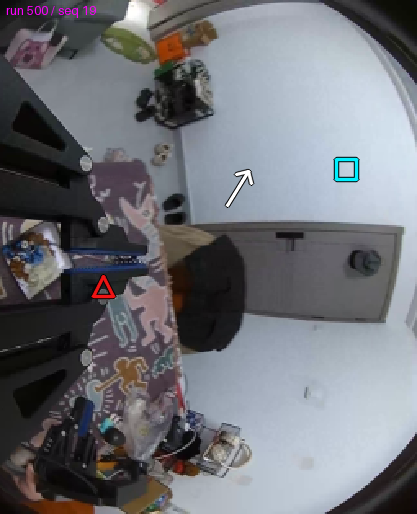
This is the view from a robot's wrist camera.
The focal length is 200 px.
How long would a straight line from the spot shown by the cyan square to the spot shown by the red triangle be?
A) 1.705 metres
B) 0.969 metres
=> A
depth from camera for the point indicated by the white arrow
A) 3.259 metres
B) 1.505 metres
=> B
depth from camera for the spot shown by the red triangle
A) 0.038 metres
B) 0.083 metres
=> B
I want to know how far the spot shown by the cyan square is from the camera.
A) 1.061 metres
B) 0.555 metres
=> A
